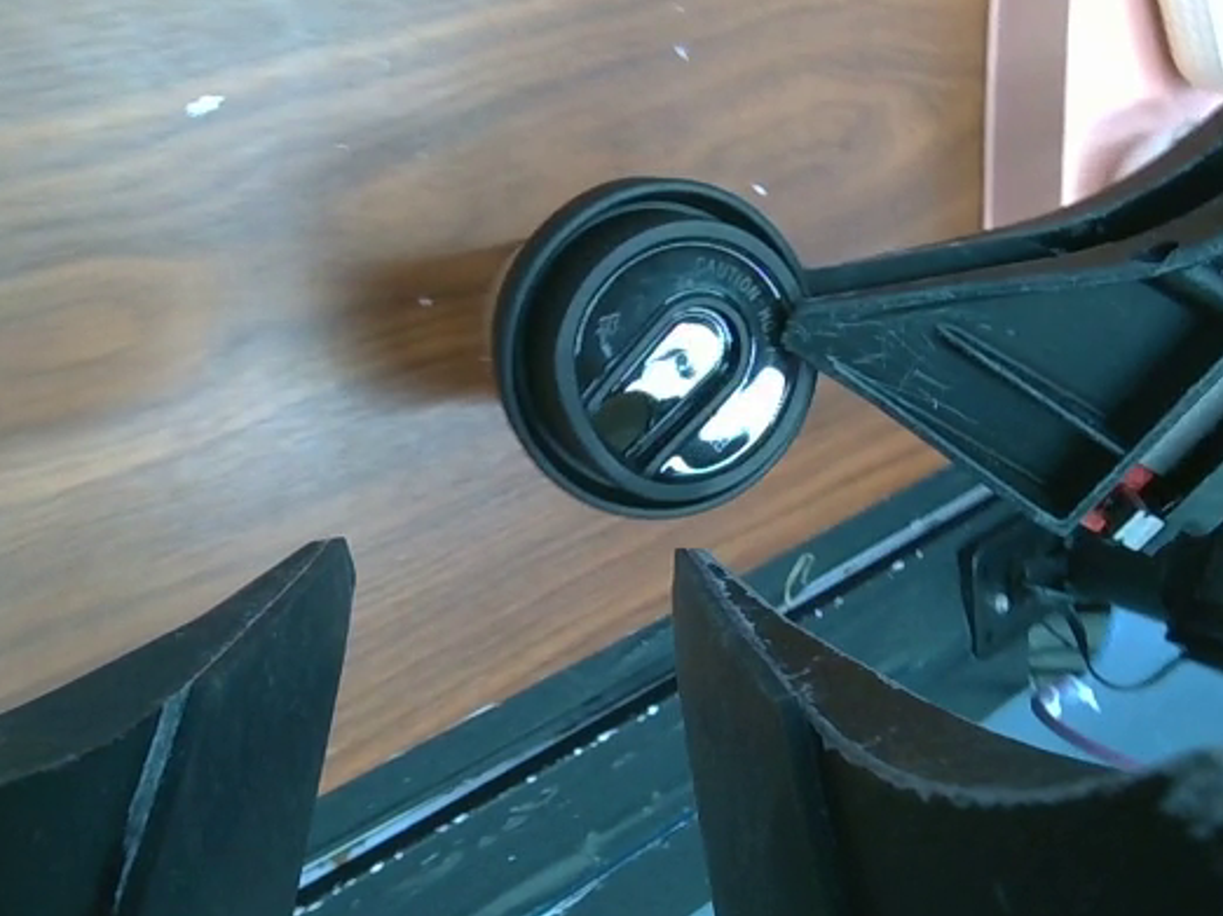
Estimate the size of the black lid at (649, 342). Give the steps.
Real span ≈ 8.4 cm
Edge pixels: (627, 180), (674, 514)
Span in pixels = √((674 − 627)² + (514 − 180)²) = 337 px
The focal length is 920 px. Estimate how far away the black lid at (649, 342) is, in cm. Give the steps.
Distance = focal length × real span / span in pixels = 920 × 8.4 / 337 = 22.9 cm
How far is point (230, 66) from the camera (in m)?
0.260
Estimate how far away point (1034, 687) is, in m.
0.537
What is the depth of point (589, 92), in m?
0.322
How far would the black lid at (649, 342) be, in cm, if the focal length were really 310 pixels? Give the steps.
Distance = focal length × real span / span in pixels = 310 × 8.4 / 337 = 7.7 cm
